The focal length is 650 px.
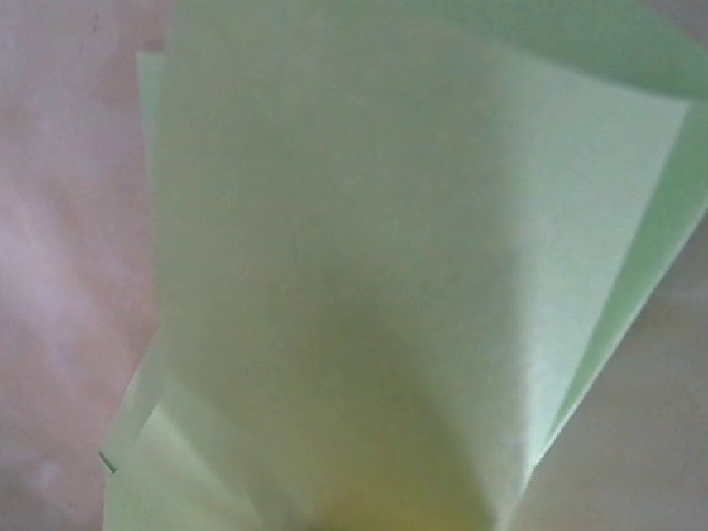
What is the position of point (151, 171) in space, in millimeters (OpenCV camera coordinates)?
(-26, -12, 82)

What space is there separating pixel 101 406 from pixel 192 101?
0.056 m

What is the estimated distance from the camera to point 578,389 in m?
0.064

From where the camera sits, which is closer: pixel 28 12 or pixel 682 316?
pixel 682 316

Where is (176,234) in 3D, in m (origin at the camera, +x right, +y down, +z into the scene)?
(-0.023, -0.004, 0.083)

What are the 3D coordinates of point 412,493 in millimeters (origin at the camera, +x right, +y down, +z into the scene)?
(7, 27, 77)

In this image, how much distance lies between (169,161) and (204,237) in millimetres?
10

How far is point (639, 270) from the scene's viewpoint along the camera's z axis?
5.8cm

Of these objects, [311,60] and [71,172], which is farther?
[71,172]

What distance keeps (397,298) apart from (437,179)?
1.4cm

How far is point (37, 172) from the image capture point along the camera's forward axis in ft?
0.305

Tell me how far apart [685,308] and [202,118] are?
5.3 centimetres

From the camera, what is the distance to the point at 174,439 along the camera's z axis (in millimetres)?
96

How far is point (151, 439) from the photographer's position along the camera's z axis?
0.099 meters

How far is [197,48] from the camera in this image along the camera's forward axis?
2.86 inches

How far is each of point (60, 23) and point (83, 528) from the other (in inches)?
3.58

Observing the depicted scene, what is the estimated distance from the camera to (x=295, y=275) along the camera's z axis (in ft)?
0.249

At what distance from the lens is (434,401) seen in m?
0.072

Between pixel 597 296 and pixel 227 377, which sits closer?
pixel 597 296

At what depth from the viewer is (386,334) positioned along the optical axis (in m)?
0.072

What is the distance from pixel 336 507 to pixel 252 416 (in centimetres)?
1.6
